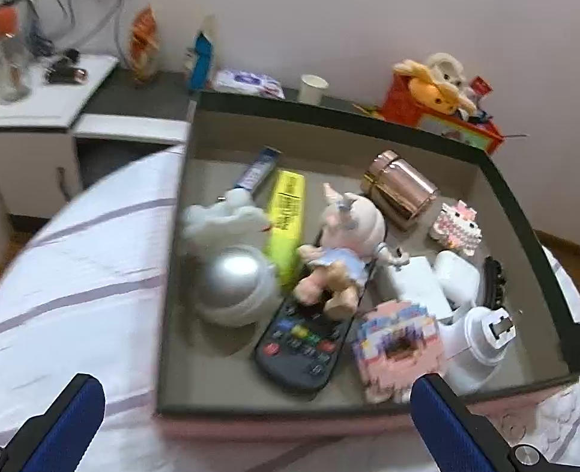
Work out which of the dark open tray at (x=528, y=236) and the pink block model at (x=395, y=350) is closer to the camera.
Of the two, the dark open tray at (x=528, y=236) and the pink block model at (x=395, y=350), the one nearest the camera is the pink block model.
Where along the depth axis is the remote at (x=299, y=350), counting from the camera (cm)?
From the viewpoint of this photo, the remote at (x=299, y=350) is 19.7 centimeters away.
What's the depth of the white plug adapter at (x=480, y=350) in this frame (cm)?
In this image, the depth of the white plug adapter at (x=480, y=350) is roughly 18.5 centimeters.
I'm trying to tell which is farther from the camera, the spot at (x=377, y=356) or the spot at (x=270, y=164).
When the spot at (x=377, y=356) and the spot at (x=270, y=164) are compared by camera distance, the farther is the spot at (x=270, y=164).
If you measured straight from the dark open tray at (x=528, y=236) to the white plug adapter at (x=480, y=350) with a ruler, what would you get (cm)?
Measured point to point, the dark open tray at (x=528, y=236) and the white plug adapter at (x=480, y=350) are 14.4 centimeters apart.
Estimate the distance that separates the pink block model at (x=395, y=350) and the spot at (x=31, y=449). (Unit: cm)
The pink block model at (x=395, y=350) and the spot at (x=31, y=449) sit about 17.3 centimeters from each other.
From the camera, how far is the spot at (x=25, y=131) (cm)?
In camera coordinates, the spot at (x=25, y=131) has a depth of 70.7 centimeters.
